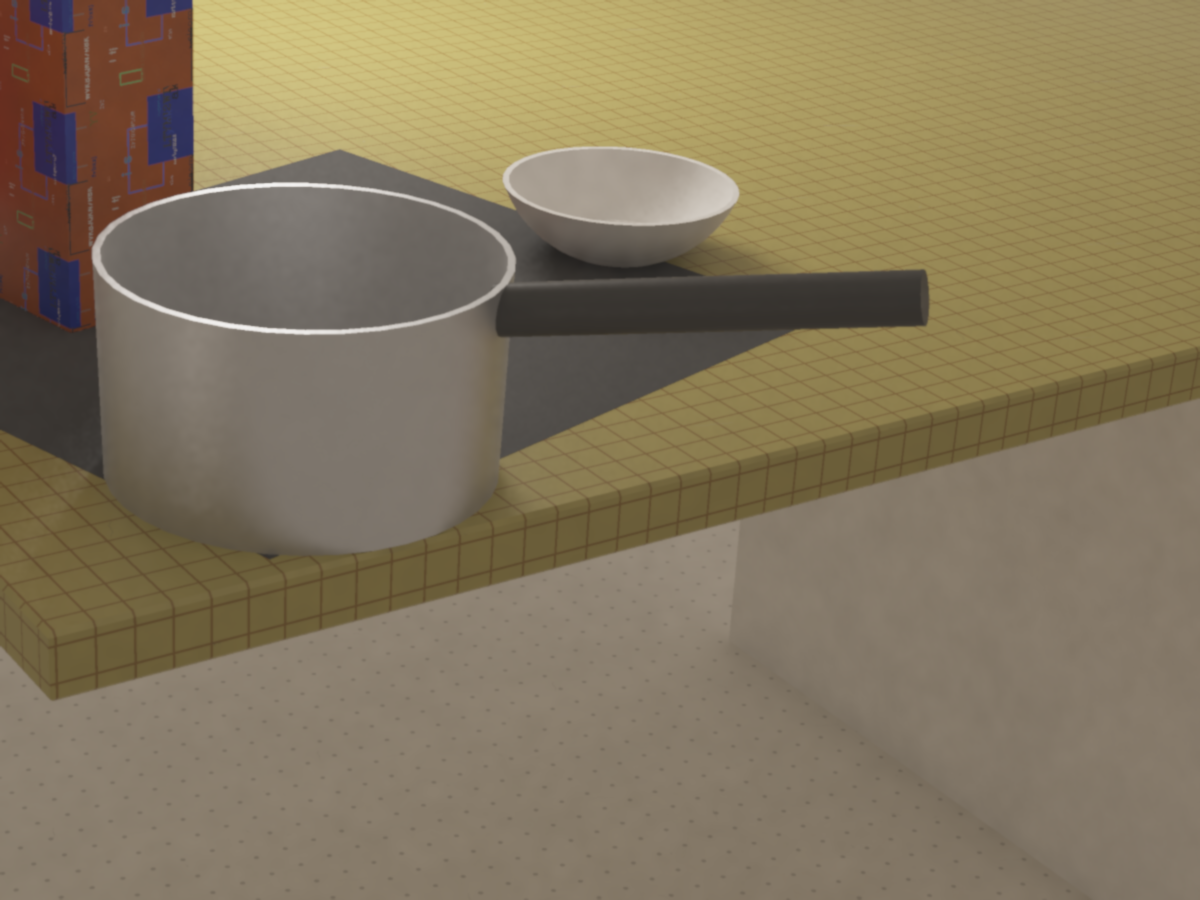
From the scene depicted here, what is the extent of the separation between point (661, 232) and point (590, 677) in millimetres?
1347

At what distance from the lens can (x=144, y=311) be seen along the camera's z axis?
3.219 feet

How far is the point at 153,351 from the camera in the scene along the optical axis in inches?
38.80

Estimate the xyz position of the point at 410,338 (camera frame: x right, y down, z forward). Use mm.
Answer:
(-72, -42, 979)

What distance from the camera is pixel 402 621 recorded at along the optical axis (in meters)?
2.662

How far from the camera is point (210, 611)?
976mm

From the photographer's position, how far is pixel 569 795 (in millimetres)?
2381

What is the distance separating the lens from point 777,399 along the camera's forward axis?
3.853ft

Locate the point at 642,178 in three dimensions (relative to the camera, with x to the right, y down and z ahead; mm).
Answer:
(23, -145, 1377)

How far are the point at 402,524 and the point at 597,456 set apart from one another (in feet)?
0.401

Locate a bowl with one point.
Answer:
(620, 199)

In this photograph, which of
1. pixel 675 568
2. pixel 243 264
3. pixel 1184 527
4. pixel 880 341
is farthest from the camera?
pixel 675 568

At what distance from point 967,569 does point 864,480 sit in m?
1.196

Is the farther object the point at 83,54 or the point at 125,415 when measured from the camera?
the point at 83,54

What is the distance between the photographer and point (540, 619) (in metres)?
2.685

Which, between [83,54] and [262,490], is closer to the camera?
[262,490]

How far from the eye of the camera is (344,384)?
0.976 m

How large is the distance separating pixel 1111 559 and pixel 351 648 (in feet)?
2.674
